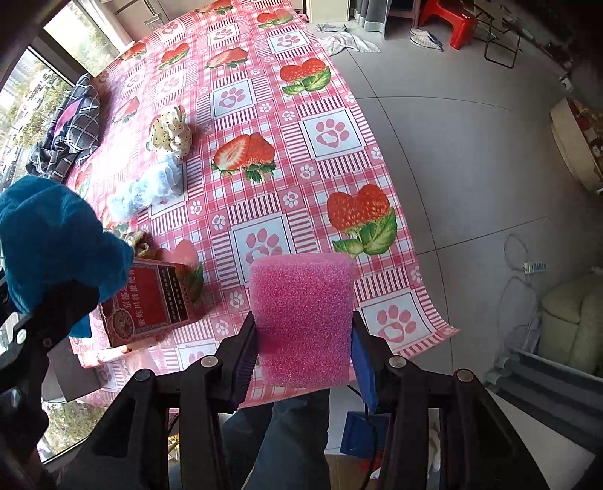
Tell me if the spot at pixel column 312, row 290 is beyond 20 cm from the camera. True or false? False
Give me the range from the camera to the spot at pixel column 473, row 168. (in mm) It's roughly 810 mm from the lens.
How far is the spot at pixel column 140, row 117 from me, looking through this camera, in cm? Roughly 30.2 cm.
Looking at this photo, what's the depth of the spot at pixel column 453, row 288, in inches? The spot at pixel column 453, row 288 sits about 30.7 in away.
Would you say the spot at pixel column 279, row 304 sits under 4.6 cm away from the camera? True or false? False
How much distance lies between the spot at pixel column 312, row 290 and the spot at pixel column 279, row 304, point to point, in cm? The distance is about 1.6 cm.
